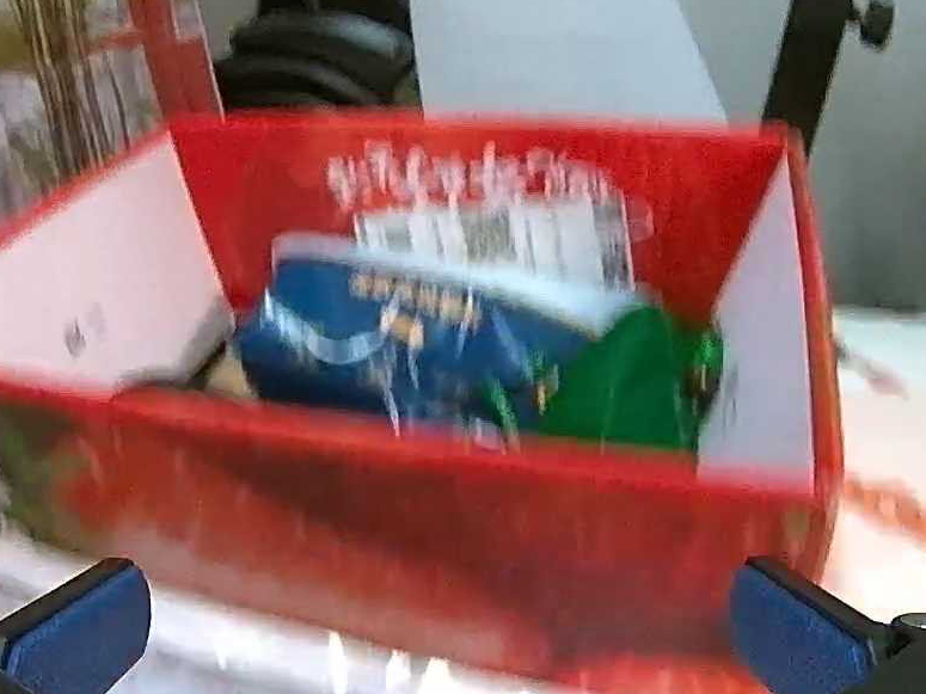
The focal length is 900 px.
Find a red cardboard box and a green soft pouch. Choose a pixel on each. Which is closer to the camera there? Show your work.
Red cardboard box: at (363, 511), depth ≈ 20.3 cm
Green soft pouch: at (632, 380), depth ≈ 29.7 cm
Comparison: 20.3 < 29.7
Closer to the camera: red cardboard box
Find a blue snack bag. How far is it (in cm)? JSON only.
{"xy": [387, 344], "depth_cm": 34.9}
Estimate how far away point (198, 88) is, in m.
0.904
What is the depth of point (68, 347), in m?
0.365
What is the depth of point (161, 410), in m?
0.210
